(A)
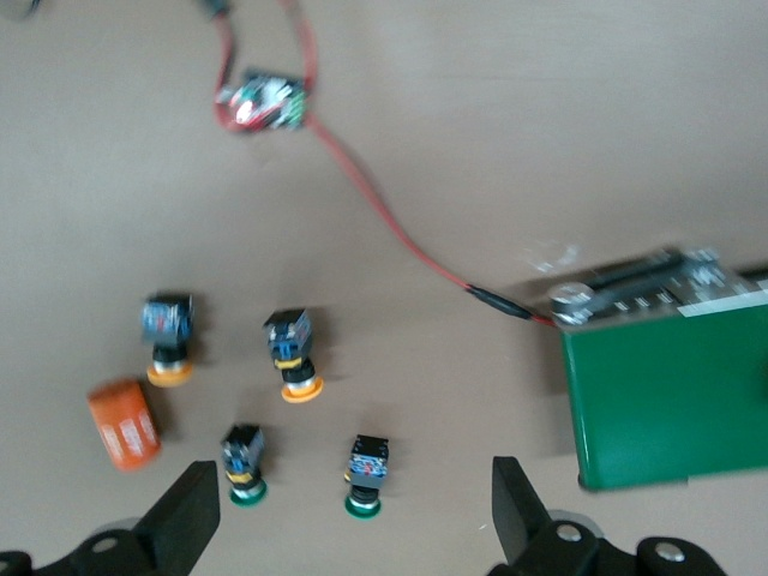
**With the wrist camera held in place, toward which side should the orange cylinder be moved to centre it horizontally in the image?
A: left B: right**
B

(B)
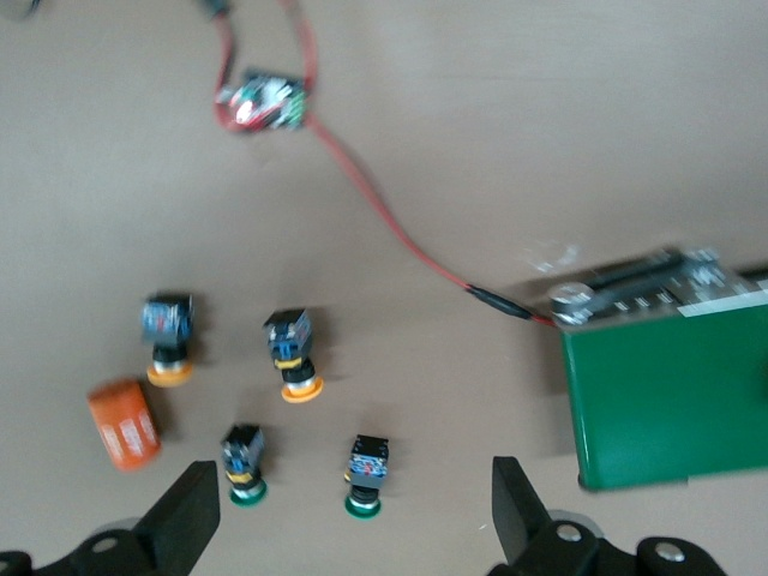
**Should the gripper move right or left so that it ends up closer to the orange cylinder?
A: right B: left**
B

